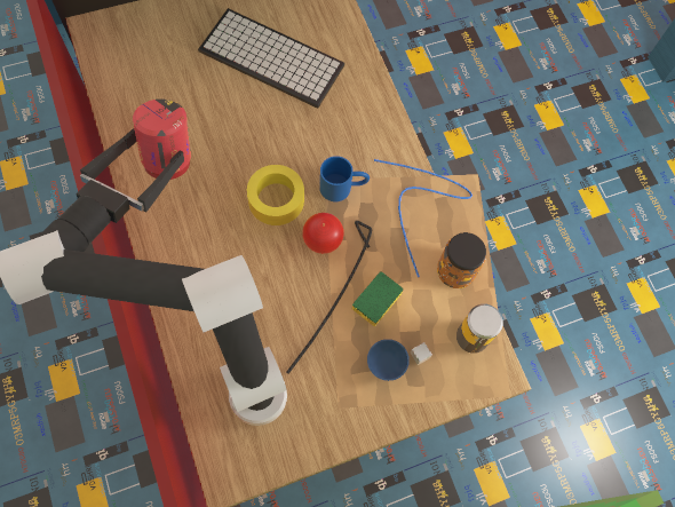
The camera is separated from the keyboard at pixel (x=271, y=57) by 1.71 metres.
Looking through the camera, the bowl at pixel (x=388, y=359) is about 1.49 metres away.
The camera is separated from the can at pixel (x=479, y=329) by 1.39 metres.
Looking through the camera, the spot at pixel (x=236, y=52) is about 1.71 metres away.
The vector from the can at pixel (x=479, y=329) to the bowl at pixel (x=388, y=359) has a length of 0.20 metres.
